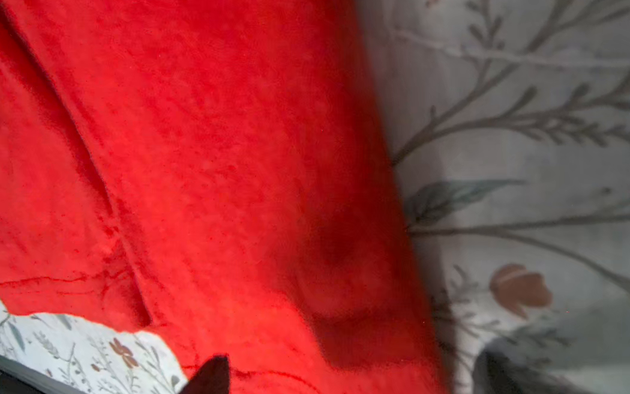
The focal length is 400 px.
the spot at (113, 181) distance from viewpoint = 12.7 centimeters
true distance the spot at (278, 37) to the spot at (515, 208) = 5.3 centimeters
lens-to-spot at (197, 184) distance = 10.9 centimeters
the spot at (57, 378) to the spot at (197, 184) straight line = 27.0 centimeters
the spot at (57, 378) distance to camera = 30.7 centimeters
true distance the spot at (370, 57) to the spot at (113, 181) = 9.0 centimeters
the spot at (515, 208) z distance from camera = 7.2 centimeters
distance camera to the spot at (278, 37) = 7.4 centimeters
